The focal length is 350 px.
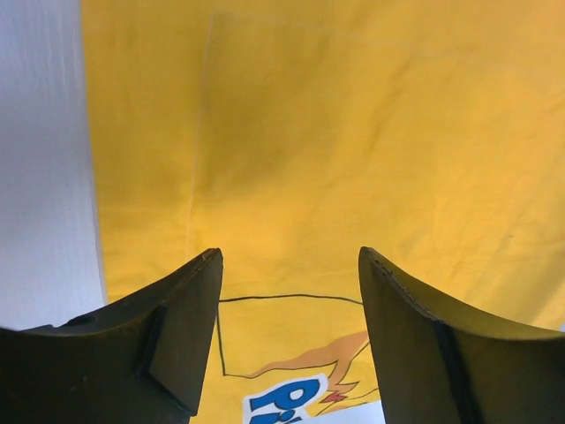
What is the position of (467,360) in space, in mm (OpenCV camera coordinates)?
(30, 25, 57)

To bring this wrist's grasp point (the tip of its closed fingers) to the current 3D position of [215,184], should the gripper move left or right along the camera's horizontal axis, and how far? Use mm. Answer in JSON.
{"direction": "left", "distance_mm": 36}

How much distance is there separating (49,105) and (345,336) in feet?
0.85

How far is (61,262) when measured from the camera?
0.548ft

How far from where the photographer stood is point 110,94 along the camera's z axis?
0.442ft

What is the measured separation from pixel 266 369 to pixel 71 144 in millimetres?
220

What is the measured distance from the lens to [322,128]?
0.575 feet

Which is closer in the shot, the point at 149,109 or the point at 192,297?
the point at 192,297

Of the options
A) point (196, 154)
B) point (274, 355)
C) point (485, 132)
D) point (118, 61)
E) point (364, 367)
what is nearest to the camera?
point (118, 61)

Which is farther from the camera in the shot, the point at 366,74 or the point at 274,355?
the point at 274,355

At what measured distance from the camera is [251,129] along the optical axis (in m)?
0.16

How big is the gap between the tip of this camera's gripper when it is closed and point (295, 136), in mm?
62

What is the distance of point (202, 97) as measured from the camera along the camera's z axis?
0.15 m

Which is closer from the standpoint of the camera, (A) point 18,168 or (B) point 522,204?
(A) point 18,168

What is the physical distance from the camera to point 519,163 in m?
0.25

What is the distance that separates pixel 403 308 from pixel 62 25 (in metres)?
0.14

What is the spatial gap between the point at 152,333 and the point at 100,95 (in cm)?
10.2

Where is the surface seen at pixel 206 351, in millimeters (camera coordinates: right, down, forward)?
(-29, 50, 124)

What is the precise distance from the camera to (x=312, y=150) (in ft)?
0.59

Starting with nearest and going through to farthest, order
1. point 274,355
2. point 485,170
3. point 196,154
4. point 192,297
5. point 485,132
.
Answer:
1. point 192,297
2. point 196,154
3. point 485,132
4. point 485,170
5. point 274,355

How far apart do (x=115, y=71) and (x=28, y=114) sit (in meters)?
0.04

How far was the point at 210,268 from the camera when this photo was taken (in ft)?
0.42

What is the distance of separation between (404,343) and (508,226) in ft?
0.83

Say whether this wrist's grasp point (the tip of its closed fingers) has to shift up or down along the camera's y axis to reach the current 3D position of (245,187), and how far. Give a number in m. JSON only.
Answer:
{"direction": "up", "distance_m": 0.032}

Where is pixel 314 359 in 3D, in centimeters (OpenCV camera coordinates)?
(2.4, 12.7, 29.5)

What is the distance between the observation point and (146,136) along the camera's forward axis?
148mm

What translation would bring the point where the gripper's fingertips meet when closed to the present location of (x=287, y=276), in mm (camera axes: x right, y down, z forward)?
(-1, 23, 77)
